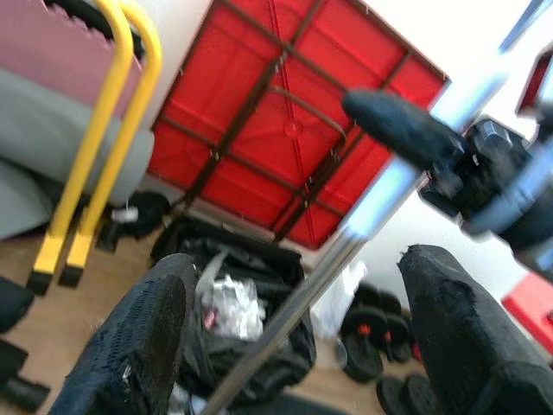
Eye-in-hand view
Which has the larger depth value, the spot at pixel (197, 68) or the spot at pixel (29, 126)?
The spot at pixel (197, 68)
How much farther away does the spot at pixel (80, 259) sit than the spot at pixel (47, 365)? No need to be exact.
Roughly 179 mm
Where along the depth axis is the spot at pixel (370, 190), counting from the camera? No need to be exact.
Roughly 266 mm
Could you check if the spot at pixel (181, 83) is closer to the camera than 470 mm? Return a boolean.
False
